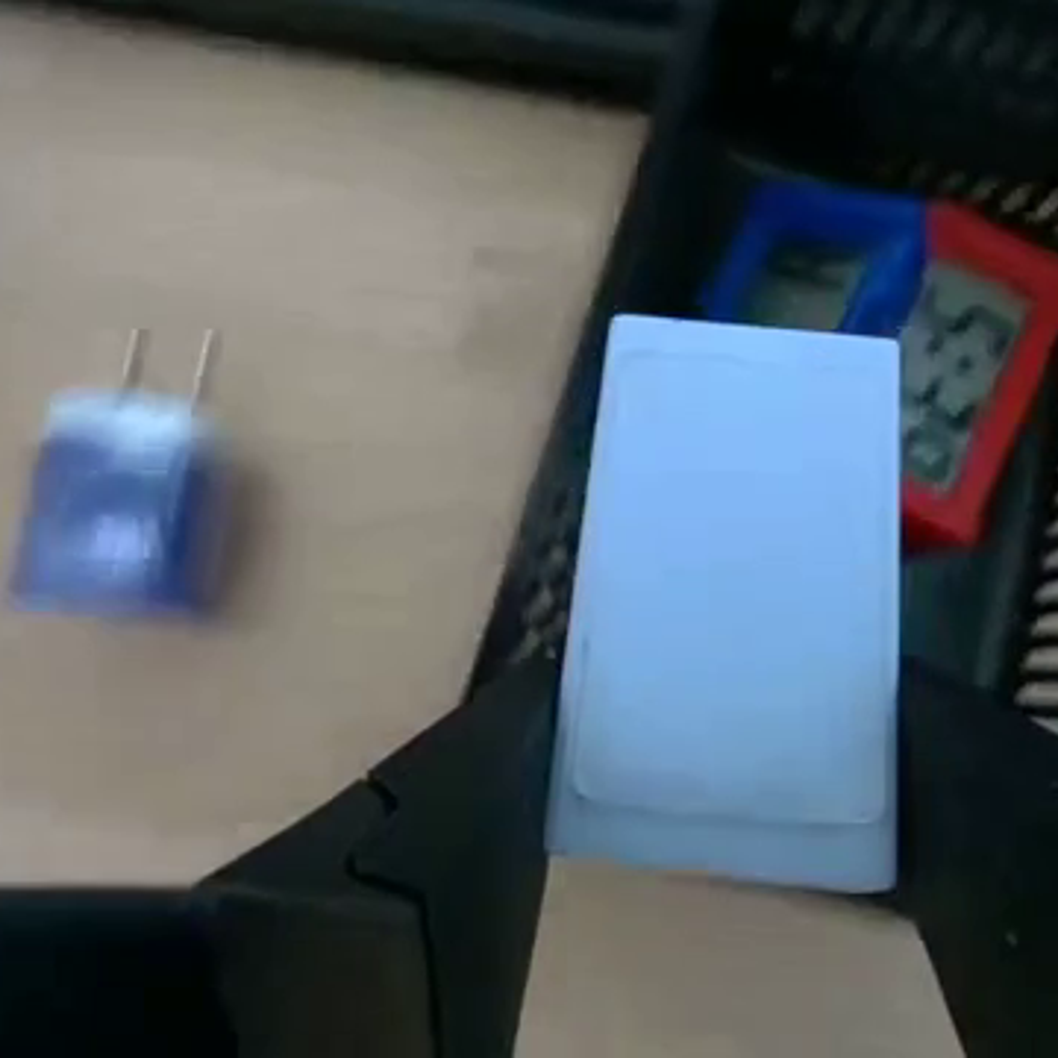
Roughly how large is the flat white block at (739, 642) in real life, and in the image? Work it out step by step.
Physical size ≈ 5.8 cm
Edges: (718, 875), (769, 327)
Size in the image = √((769 - 718)² + (875 - 327)²) = 550 px
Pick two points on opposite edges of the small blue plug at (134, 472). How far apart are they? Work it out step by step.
Physical size ≈ 3.1 cm
Edges: (34, 466), (225, 478)
Size in the image = √((225 - 34)² + (478 - 466)²) = 191 px
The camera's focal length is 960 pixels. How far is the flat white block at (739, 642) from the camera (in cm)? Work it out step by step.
Distance from the camera = focal length · physical size / size in the image = 960 · 5.8 / 550 = 10.1 cm
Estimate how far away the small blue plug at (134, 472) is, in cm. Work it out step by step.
Distance from the camera = focal length · physical size / size in the image = 960 · 3.1 / 191 = 15.6 cm
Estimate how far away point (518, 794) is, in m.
0.083
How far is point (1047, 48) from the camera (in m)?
0.170
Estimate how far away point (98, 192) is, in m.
0.193
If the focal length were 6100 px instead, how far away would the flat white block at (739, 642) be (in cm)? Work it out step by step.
Distance from the camera = focal length · physical size / size in the image = 6100 · 5.8 / 550 = 64.3 cm
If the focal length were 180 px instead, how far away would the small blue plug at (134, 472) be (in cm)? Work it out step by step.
Distance from the camera = focal length · physical size / size in the image = 180 · 3.1 / 191 = 2.9 cm
